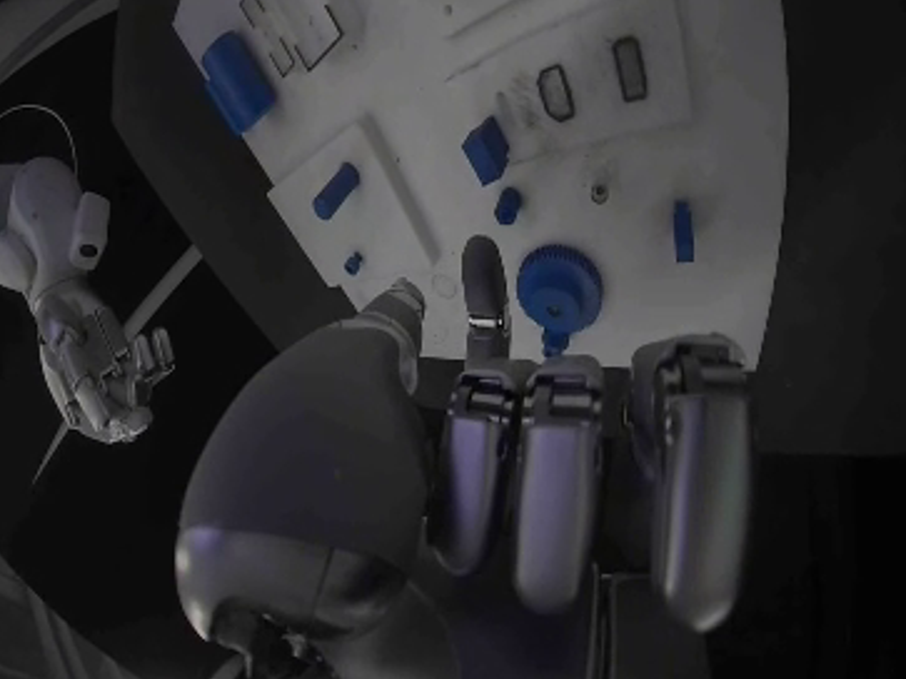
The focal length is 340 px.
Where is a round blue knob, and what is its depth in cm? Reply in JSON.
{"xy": [555, 288], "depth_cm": 20.7}
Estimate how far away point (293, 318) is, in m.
0.51
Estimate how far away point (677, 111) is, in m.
0.12
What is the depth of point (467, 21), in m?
0.14
